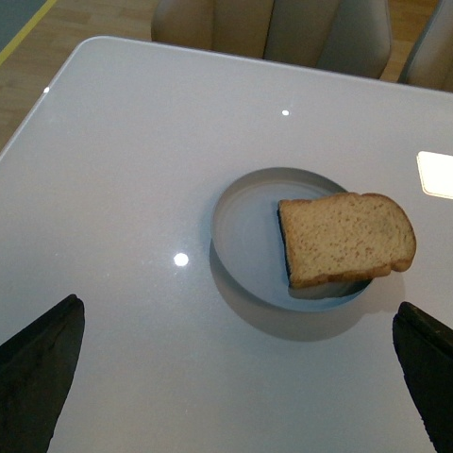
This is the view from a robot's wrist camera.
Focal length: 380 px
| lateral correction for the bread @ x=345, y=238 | 0.155 meters to the right |
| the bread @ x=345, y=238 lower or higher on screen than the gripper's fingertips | higher |
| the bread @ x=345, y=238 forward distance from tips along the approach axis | 0.291 meters |
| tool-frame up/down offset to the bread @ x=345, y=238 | 0.152 meters down |
